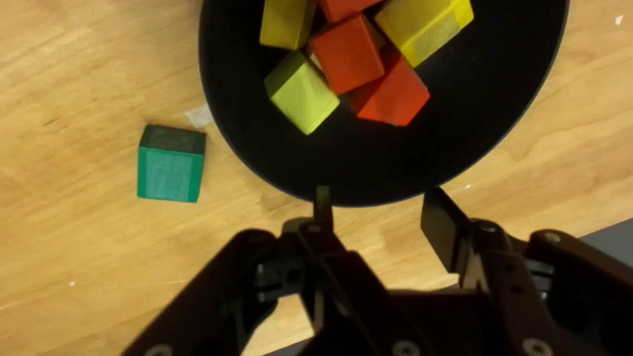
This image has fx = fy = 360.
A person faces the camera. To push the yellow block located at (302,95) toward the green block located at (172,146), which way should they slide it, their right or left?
right
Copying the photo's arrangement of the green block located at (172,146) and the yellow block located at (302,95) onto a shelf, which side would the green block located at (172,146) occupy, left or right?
left
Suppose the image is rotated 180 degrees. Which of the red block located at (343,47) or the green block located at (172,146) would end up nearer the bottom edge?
the red block
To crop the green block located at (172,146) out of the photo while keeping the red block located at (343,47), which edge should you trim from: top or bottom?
bottom
